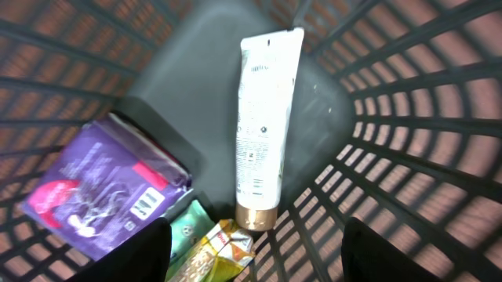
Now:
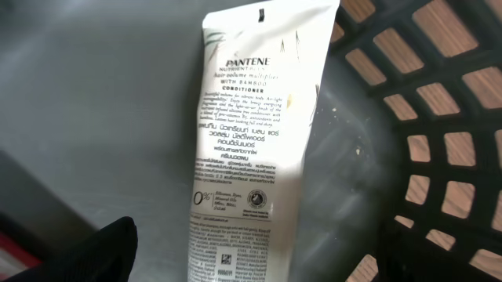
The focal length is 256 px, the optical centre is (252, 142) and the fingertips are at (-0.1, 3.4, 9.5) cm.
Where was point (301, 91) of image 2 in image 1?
[283, 82]
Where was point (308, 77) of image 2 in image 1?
[287, 74]
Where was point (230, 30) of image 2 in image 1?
[253, 51]
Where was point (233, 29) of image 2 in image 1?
[254, 50]
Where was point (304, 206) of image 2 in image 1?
[298, 141]
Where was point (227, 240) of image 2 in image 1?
[252, 147]
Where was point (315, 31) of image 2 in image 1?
[291, 50]
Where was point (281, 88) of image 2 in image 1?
[273, 81]
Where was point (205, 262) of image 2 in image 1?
[242, 156]
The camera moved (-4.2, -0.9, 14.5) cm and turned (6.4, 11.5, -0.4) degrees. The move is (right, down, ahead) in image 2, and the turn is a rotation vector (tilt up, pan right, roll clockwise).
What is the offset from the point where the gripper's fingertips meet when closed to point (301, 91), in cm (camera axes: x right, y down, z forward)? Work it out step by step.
Match in image 1: (283, 82)
Lens distortion: small
Without the rotation = (283, 82) rotated by (-6.4, -11.5, 0.4) degrees = (232, 112)
Disparity in x = 232 - 301 = -69 px
Pixels from centre = 232 - 252 = -20 px
Depth = (focal length · move right - pixels from centre · move ahead) / disparity = (256 · (-4.2) - (-20) · 14.5) / (-69) = (-1075.2 - (-290)) / (-69) = -785.2 / (-69) = 11.4 cm
Right of the camera = (x - centre x) · depth / focal length = (301 - 252) · 11.4 / 256 = 2.2 cm
Down from the camera = (y - centre y) · depth / focal length = (91 - 142) · 11.4 / 256 = -2.3 cm
Offset = (right, down, depth) - fingertips = (2.2, -2.3, 11.4) - (-0.1, 3.4, 9.5) = (2.3, -5.7, 1.9) cm
Is that point where the fingertips would close? no
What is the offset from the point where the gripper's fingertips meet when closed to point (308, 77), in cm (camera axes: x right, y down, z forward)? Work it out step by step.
Match in image 1: (287, 74)
Lens distortion: small
Without the rotation = (287, 74) rotated by (-6.4, -11.5, 0.4) degrees = (235, 104)
Disparity in x = 235 - 308 = -73 px
Pixels from centre = 235 - 252 = -17 px
Depth = (focal length · move right - pixels from centre · move ahead) / disparity = (256 · (-4.2) - (-17) · 14.5) / (-73) = (-1075.2 - (-246.5)) / (-73) = -828.7 / (-73) = 11.4 cm
Right of the camera = (x - centre x) · depth / focal length = (308 - 252) · 11.4 / 256 = 2.5 cm
Down from the camera = (y - centre y) · depth / focal length = (77 - 142) · 11.4 / 256 = -2.9 cm
Offset = (right, down, depth) - fingertips = (2.5, -2.9, 11.4) - (-0.1, 3.4, 9.5) = (2.6, -6.3, 1.9) cm
Is that point where the fingertips would close? no
